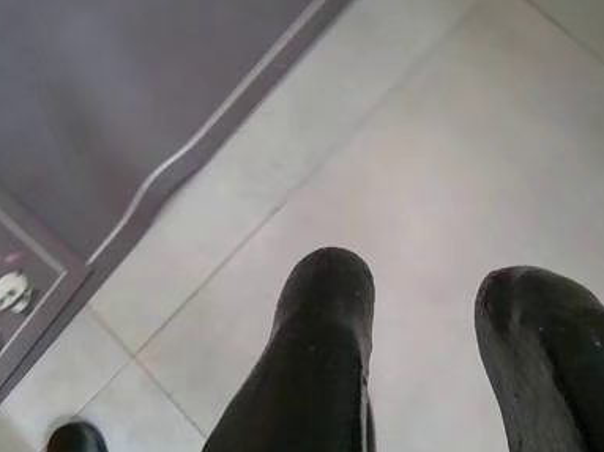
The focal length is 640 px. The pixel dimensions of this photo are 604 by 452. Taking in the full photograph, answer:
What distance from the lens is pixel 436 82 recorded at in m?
0.691

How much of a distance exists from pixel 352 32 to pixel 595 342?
2.258ft

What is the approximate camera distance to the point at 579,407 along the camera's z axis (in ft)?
0.202

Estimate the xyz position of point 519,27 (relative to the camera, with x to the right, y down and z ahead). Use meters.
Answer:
(0.237, -0.216, 0.686)

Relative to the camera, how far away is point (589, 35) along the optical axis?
680 mm

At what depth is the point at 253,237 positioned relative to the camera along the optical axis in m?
0.706

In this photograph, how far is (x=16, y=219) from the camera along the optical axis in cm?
75.8

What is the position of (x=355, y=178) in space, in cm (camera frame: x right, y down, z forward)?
(5.9, -5.2, 69.3)

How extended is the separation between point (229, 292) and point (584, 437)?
0.652 m

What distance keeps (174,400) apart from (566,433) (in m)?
0.676

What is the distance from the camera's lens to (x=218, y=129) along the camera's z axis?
729 millimetres

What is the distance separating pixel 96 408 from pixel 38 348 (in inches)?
3.84

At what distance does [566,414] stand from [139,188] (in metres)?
0.708

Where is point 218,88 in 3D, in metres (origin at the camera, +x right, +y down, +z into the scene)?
(-0.094, -0.156, 0.737)

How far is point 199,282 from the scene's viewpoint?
2.327 feet

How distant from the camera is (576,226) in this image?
0.651 meters

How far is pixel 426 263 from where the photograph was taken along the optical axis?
667mm

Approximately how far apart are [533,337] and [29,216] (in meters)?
0.763
